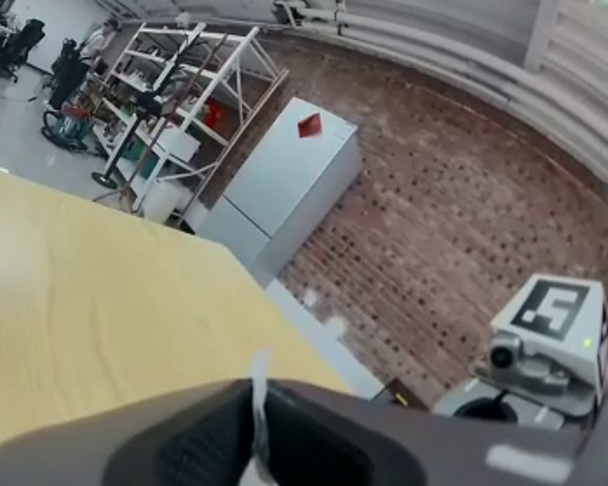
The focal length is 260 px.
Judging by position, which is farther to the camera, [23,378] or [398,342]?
[398,342]

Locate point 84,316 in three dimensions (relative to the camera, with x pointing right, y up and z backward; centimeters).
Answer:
(-19.6, -6.7, -18.1)

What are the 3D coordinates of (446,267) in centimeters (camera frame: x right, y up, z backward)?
(97.4, -15.9, -173.9)

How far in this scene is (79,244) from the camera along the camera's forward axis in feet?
0.791

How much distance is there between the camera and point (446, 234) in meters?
1.774

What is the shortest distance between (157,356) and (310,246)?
74.64 inches

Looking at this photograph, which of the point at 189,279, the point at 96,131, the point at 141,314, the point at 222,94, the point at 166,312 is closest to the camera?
the point at 141,314

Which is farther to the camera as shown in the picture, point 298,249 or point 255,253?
point 298,249

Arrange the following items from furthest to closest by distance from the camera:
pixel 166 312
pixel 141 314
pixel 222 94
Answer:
pixel 222 94
pixel 166 312
pixel 141 314

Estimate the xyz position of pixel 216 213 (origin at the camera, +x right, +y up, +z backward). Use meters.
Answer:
(-0.593, 0.209, -1.727)

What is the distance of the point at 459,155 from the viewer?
71.71 inches

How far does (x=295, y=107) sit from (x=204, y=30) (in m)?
3.163

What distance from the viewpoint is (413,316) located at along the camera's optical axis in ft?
5.749

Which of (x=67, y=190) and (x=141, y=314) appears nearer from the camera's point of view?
(x=141, y=314)

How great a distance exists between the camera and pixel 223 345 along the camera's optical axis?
1.020 feet

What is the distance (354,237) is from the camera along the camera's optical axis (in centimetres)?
199.4

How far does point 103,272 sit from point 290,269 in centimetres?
189.4

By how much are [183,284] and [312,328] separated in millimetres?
1741

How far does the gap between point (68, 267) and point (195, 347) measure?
0.168 meters

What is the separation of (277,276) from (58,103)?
3.935 meters

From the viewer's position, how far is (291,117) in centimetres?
162.9

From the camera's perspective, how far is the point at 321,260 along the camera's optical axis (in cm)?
205.0

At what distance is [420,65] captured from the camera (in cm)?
187.3
